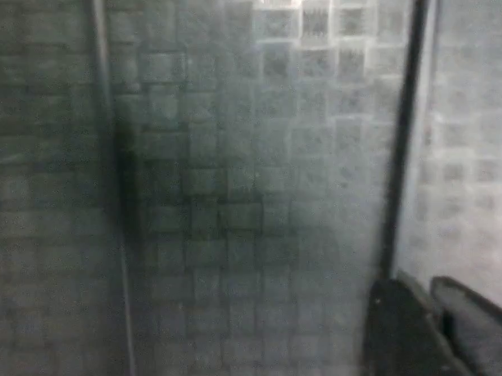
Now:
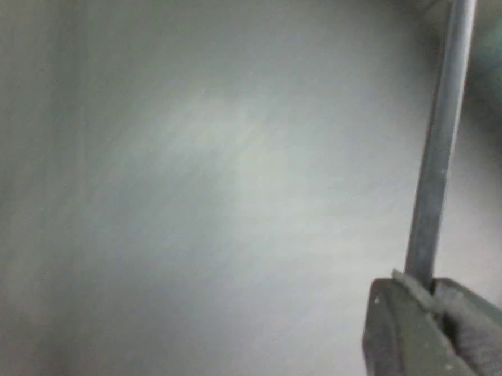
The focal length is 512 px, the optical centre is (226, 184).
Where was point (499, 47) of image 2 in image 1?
out of view
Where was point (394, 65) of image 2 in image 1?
out of view
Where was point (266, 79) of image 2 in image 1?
out of view
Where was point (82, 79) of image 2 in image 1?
out of view
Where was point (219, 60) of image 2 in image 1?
out of view
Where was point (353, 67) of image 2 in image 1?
out of view
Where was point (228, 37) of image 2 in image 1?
out of view
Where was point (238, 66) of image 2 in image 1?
out of view
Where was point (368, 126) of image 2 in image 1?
out of view
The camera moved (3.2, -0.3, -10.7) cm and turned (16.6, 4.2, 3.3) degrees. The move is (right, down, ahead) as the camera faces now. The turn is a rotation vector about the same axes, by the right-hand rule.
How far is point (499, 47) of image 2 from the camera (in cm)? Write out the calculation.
In image 1: out of view, so can't triangulate
Estimated depth ≈ 26.2 cm
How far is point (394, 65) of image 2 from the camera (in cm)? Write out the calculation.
In image 1: out of view, so can't triangulate
Estimated depth ≈ 27.5 cm
